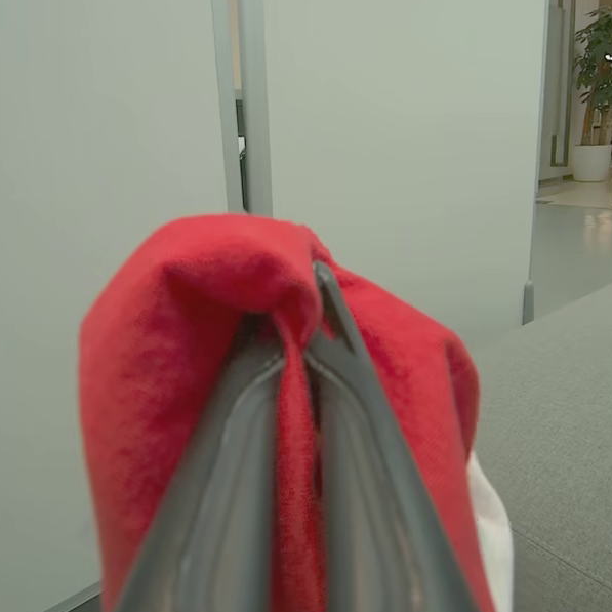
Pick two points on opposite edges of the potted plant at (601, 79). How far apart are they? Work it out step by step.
Physical size ≈ 137.9 cm
Opposite edges: (597, 180), (604, 7)
Size in the image = √((604 - 597)² + (180 - 7)²) = 173 px
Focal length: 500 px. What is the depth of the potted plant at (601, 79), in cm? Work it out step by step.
Depth = focal length × physical size / size in the image = 500 × 137.9 / 173 = 398.6 cm
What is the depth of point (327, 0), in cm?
82.3
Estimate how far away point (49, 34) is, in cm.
56.7
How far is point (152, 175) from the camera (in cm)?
67.3
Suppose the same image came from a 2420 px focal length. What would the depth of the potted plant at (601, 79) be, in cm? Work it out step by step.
Depth = focal length × physical size / size in the image = 2420 × 137.9 / 173 = 1929.0 cm
